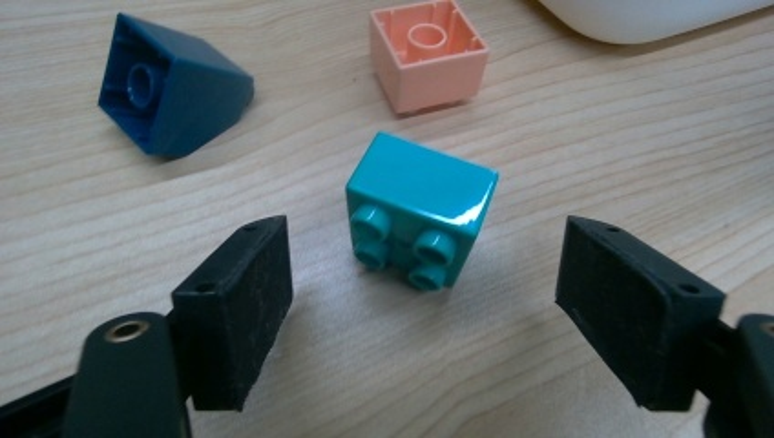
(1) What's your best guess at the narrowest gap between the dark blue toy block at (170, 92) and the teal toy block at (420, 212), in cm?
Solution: 5.9 centimeters
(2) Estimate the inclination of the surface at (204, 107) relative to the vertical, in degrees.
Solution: 1 deg
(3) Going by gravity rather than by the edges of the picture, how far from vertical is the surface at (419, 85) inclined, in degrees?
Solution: 1 deg
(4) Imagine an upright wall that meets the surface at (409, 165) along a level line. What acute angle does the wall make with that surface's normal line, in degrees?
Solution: 1 deg
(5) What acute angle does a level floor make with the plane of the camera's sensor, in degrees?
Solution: 30 deg
